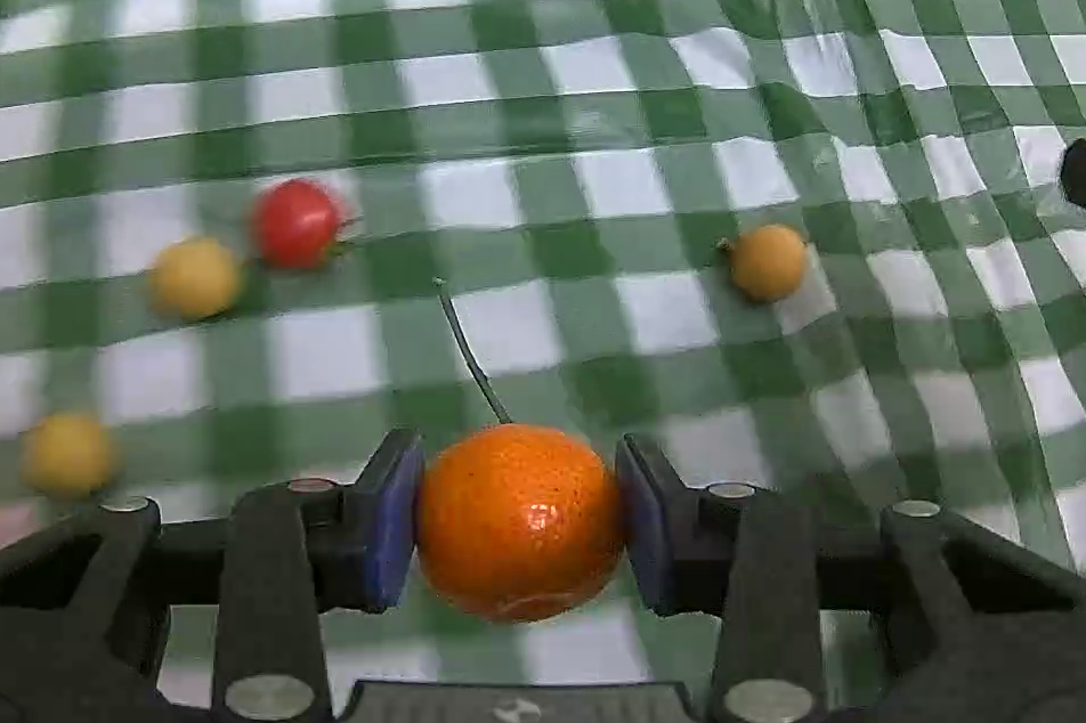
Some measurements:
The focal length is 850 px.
(1) Is the width of the red cherry tomato above 2 inches?
Solution: No.
(2) closer to camera: the red cherry tomato or the orange tangerine?
Solution: The orange tangerine is closer to the camera.
(3) I'd like to know the distance between the thin green stalk at (465, 349) and the orange tangerine at (520, 522). (Unit: inches) No need to be exact.
Solution: They're about 7 inches apart.
